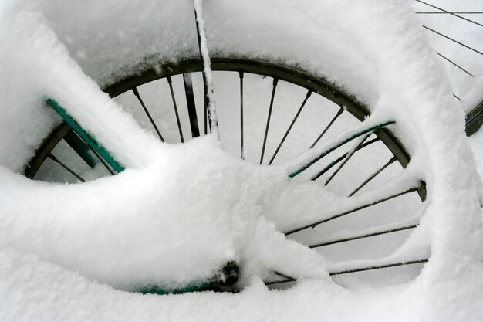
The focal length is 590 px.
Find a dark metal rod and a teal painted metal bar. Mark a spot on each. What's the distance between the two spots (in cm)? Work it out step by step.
Dark metal rod: pixel (356, 270), depth ≈ 73.3 cm
Teal painted metal bar: pixel (339, 146), depth ≈ 73.3 cm
Gap in the image plane ≈ 15.5 cm
Depth gap = 73.3 − 73.3 = 0.0 cm
Total distance = √(gap in the image plane² + depth gap²) = √(15.5² + 0.0²) = 15.5 cm
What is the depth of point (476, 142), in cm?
107.1
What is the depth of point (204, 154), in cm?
67.6
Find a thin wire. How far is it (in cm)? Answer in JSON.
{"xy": [455, 64], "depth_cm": 98.5}
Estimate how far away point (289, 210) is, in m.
0.78
